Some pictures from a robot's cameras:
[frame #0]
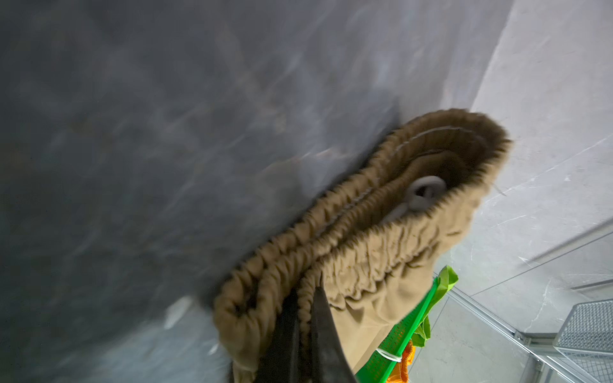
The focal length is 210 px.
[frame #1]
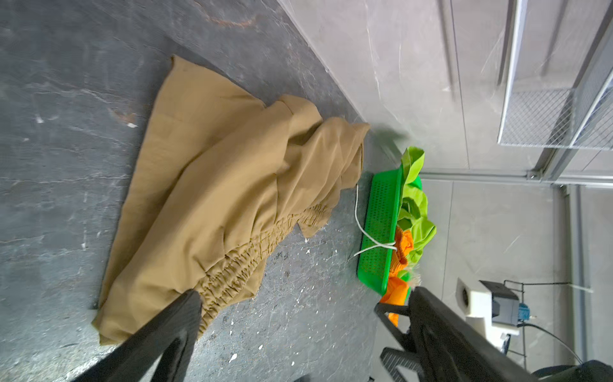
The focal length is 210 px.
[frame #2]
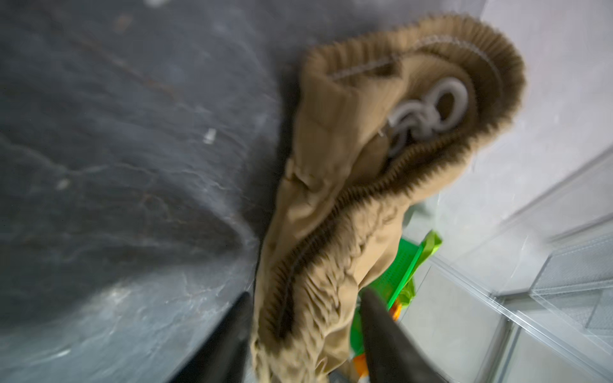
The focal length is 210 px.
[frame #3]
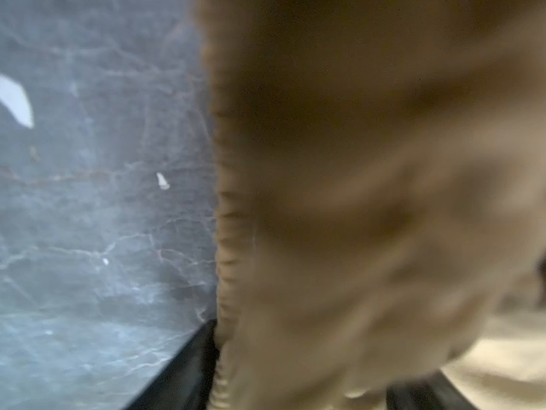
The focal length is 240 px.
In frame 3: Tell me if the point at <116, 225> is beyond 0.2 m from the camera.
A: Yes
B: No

B

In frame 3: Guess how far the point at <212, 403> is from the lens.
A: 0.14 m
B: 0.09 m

B

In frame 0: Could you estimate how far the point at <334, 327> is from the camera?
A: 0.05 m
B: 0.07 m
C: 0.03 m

B

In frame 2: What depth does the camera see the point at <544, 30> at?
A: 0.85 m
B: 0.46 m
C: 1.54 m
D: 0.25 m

D

